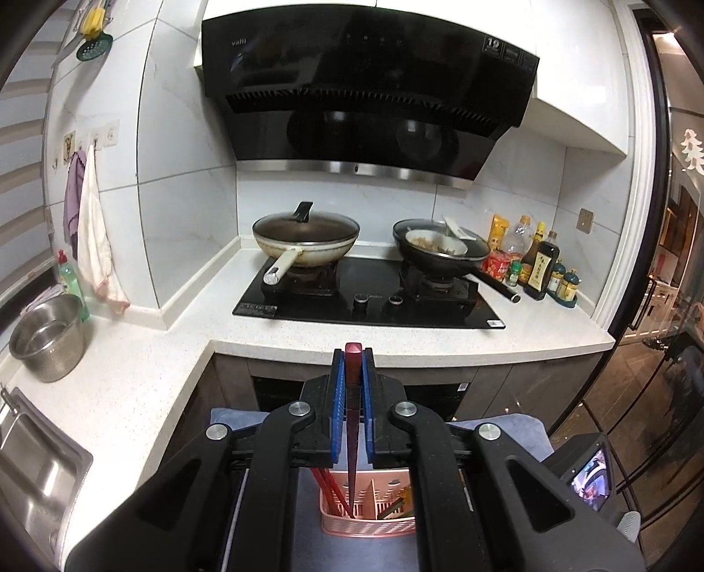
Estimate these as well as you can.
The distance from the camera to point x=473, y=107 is 563 mm.
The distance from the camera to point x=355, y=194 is 999 mm.
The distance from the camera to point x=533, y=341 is 649 mm.
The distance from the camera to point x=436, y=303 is 786 mm.
